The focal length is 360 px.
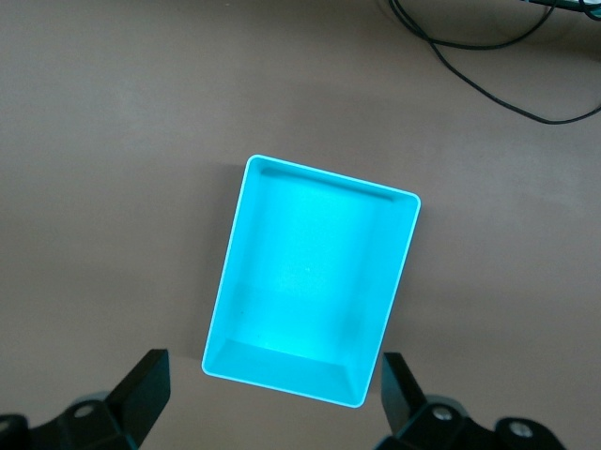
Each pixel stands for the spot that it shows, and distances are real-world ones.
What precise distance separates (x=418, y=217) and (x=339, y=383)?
29.1cm

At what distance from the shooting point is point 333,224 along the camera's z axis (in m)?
0.594

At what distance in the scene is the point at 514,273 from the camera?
0.606m

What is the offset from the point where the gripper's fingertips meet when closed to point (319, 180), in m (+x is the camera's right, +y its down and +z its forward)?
(0.038, -0.132, 0.406)

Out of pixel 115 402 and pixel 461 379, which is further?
pixel 461 379

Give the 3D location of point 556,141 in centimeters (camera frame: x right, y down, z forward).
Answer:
(41.0, -13.8, 58.1)

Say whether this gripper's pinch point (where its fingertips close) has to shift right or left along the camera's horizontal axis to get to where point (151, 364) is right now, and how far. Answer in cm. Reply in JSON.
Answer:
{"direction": "left", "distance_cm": 4.5}

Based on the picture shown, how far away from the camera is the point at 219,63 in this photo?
1.846 feet

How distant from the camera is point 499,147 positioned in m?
0.582

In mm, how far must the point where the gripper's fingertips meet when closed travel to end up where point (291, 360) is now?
464

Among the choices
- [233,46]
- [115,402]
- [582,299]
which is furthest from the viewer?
[582,299]

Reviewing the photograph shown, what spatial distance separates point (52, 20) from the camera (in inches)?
21.75

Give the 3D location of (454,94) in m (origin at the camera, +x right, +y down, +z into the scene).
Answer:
(0.239, -0.210, 0.571)

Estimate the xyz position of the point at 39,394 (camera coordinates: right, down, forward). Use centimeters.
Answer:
(-45.5, 29.1, 62.3)

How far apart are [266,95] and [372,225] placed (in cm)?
26.8

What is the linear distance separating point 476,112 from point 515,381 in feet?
1.523

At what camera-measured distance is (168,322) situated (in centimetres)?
61.1

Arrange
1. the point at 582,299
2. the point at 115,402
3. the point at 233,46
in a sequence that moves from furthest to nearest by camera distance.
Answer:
1. the point at 582,299
2. the point at 233,46
3. the point at 115,402

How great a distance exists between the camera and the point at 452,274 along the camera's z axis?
23.83 inches

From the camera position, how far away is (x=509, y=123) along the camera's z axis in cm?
57.7

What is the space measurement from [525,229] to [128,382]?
2.106 ft

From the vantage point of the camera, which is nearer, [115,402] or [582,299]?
[115,402]

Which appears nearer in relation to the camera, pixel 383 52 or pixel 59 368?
pixel 383 52

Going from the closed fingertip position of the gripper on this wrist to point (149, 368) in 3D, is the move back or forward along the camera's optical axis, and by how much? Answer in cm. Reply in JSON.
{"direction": "back", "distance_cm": 3.3}

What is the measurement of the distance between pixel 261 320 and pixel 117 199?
0.308m

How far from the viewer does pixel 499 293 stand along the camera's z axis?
610mm

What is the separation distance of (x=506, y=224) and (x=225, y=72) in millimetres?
516
